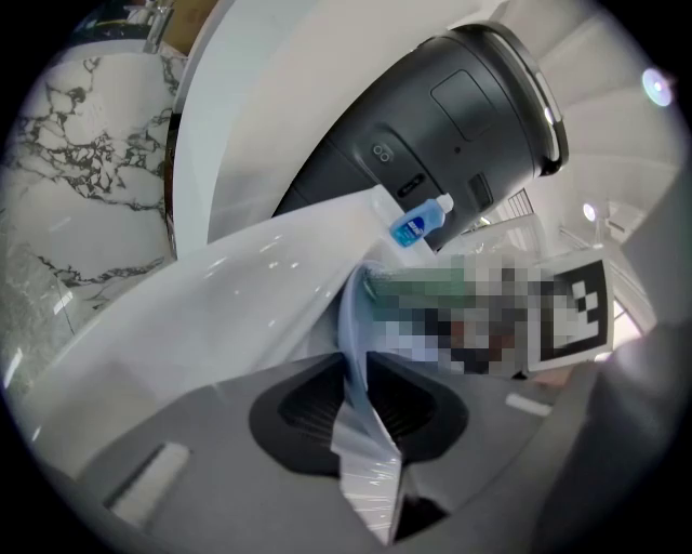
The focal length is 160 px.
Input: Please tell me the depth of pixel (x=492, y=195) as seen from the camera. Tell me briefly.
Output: Somewhere near 0.361 m.
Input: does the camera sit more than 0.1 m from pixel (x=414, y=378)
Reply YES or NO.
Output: NO.
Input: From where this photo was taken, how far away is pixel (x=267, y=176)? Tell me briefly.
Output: About 0.306 m.
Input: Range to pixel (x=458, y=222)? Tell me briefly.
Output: 0.449 m, roughly.
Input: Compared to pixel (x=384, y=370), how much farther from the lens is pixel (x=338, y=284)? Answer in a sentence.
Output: Pixel (x=338, y=284) sits 0.051 m further back.
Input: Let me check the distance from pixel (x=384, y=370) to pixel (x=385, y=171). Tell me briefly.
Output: Roughly 0.448 m.
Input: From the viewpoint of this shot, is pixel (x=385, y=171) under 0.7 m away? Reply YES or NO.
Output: YES.
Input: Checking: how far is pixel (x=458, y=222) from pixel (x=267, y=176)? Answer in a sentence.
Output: I get 0.553 m.
